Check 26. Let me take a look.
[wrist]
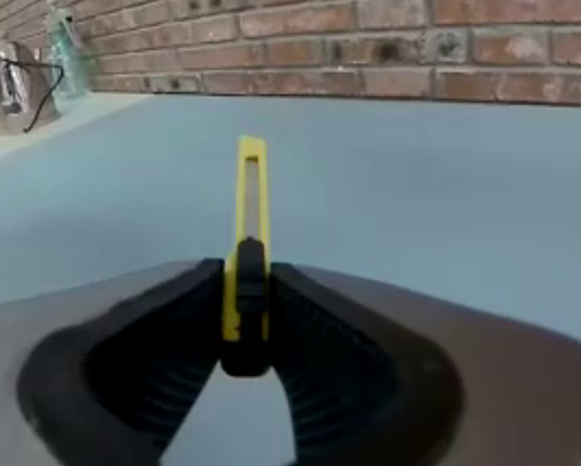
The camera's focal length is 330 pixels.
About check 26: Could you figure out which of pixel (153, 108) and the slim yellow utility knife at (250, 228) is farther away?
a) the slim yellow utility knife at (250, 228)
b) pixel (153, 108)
b
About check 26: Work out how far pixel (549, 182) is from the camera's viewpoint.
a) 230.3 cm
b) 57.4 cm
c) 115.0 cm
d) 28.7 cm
d
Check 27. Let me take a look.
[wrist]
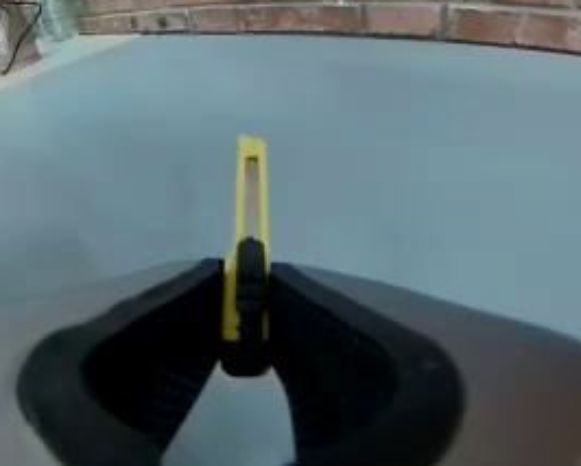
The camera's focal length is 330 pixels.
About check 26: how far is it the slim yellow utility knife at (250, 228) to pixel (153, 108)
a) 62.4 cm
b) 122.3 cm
a
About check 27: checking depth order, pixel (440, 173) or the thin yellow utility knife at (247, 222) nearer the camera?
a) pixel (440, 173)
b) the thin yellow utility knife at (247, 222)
b
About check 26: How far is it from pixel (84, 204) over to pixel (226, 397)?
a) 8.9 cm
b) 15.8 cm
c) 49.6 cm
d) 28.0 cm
d
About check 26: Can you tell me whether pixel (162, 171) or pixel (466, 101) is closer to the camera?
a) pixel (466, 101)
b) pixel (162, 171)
b
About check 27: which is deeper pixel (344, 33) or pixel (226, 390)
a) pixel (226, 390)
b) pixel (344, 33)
b
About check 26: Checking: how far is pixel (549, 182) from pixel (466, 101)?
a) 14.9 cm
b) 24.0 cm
b
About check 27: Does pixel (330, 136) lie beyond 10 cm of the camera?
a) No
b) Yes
b
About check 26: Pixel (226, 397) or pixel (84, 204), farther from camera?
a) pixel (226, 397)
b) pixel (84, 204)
b
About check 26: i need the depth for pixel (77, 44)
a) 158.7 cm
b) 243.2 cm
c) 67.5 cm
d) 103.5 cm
c
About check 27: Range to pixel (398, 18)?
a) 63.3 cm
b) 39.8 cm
b
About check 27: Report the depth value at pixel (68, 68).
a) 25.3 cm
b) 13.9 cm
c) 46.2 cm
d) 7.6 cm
c
